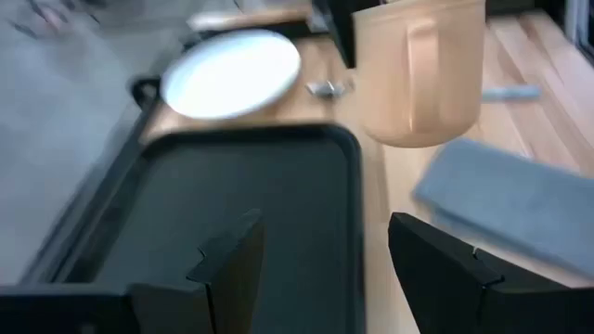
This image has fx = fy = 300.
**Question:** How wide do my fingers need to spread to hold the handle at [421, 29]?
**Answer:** about 0.016 metres

